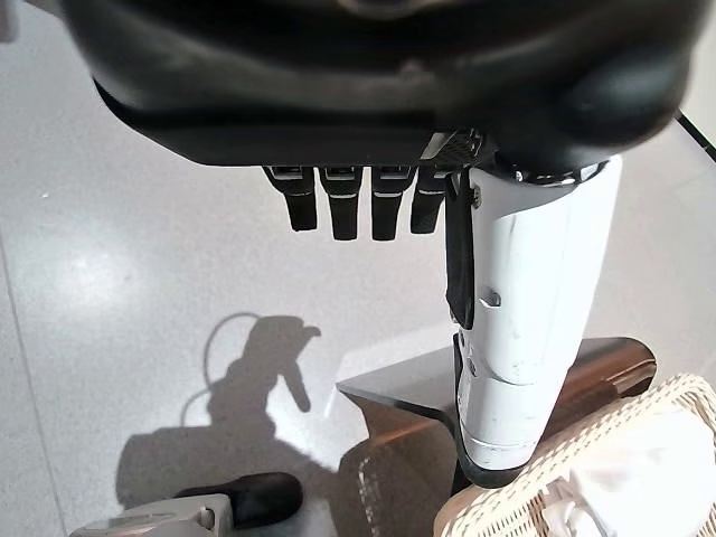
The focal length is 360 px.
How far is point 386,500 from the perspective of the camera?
563mm

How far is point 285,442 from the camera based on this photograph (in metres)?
0.557

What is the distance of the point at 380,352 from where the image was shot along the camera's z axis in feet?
2.134

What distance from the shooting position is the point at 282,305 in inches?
25.26

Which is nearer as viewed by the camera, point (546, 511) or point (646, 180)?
point (546, 511)

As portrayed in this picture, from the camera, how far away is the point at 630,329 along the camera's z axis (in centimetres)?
85.2

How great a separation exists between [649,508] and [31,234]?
0.845 meters

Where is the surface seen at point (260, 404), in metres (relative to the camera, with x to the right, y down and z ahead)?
(-0.169, 0.221, 0.569)

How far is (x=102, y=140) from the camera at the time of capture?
2.202 ft

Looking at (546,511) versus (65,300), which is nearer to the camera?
(546,511)

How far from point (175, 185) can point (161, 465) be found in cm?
46.9

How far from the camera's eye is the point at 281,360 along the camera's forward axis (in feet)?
1.979

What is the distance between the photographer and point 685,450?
0.308 metres

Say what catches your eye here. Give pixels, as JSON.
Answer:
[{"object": "dark low stand", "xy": [414, 396]}]

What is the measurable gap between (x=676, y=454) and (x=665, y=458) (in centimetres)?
1.6

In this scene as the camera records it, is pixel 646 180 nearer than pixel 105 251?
No

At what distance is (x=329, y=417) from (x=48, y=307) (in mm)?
462

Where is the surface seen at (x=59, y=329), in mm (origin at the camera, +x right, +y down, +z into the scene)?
(-460, 99, 540)
